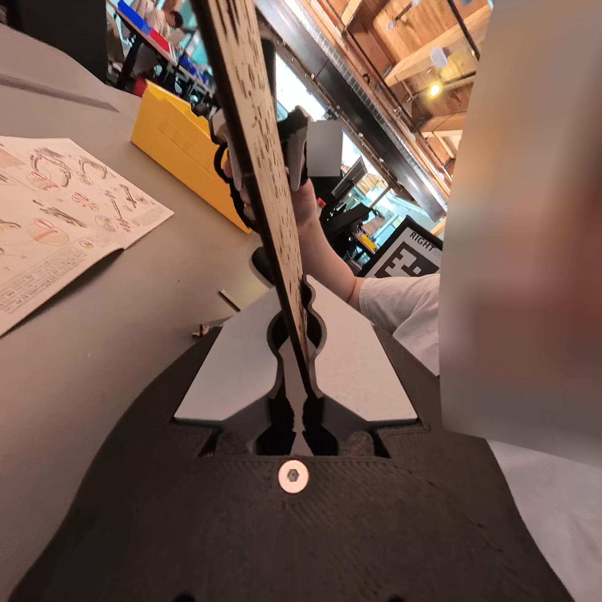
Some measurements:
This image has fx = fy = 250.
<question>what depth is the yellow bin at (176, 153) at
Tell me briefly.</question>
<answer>Looks like 47.3 centimetres.</answer>
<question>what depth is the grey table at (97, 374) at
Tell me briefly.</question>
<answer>Looks like 15.9 centimetres.</answer>
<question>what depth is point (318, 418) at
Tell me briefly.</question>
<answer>Looks like 7.7 centimetres.</answer>
